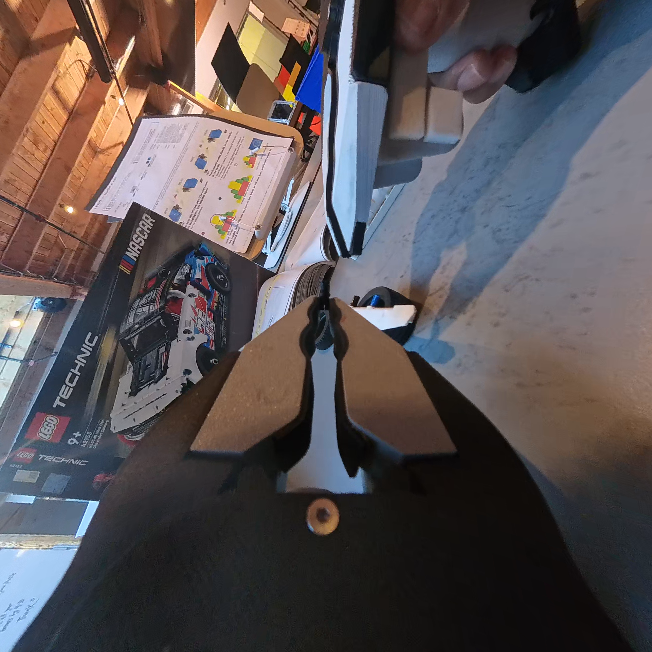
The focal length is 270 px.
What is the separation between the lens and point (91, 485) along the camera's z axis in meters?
0.424

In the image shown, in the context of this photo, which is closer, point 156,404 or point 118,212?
point 156,404

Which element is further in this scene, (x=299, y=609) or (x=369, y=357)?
(x=369, y=357)

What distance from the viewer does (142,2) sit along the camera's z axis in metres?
4.158

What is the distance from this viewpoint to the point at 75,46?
12.350 feet

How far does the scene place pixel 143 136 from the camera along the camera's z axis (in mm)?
681

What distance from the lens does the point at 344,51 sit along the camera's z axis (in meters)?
0.113

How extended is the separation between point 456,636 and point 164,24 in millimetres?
7311

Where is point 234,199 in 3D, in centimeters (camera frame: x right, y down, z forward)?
(-19.5, -26.8, 58.2)

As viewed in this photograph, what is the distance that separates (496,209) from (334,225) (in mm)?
93

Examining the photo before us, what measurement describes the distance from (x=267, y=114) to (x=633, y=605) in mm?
2411

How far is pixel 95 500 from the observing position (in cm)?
42.7

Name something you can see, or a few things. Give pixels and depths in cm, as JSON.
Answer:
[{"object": "lego box", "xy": [116, 353], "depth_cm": 42.6}, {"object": "printed sheet", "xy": [198, 176], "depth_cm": 59.6}]

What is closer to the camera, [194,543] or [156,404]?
[194,543]

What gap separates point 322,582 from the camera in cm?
4.2

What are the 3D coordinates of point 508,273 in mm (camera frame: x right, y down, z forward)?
(90, -26, 135)

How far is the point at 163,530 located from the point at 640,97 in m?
0.214

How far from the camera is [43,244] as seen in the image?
4.671 m
